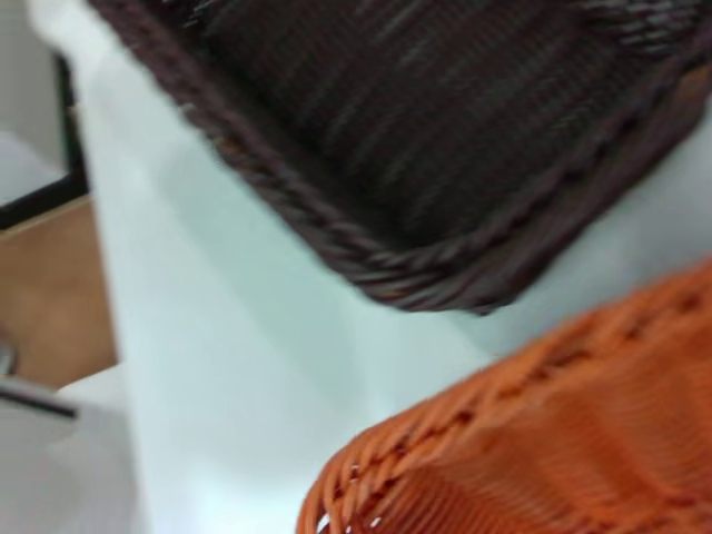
Q1. For this image, determine the depth of point [577, 19]. Tell me briefly.
A1. About 11.1 in from the camera.

Q2. Answer this for the image: point [260, 329] closer to the camera than point [111, 427]? Reply YES or NO.
A2. YES

Q3. Which is further off, point [162, 230] or point [453, 357]? Tell me briefly.
A3. Point [162, 230], I'd say.

Q4. Estimate the distance from the camera to point [203, 512]. Tell me briefly.
A4. It's about 11.3 in away.

Q5. Camera-to-point [471, 335] range? Tell me briefly.
A5. Its depth is about 10.6 in.

Q6. How far apart are point [471, 335] and point [453, 357] in real space, point to point? Tell me briefly.
A6. Around 0.4 in, point to point.

Q7. Checking: how far is point [111, 427] from point [577, 19]? Tell me briefly.
A7. That's roughly 30.2 in.

Q8. Find the real distance, not the image one, between point [162, 230] and point [260, 329]. Tell me briefly.
A8. It comes to 3.3 in.

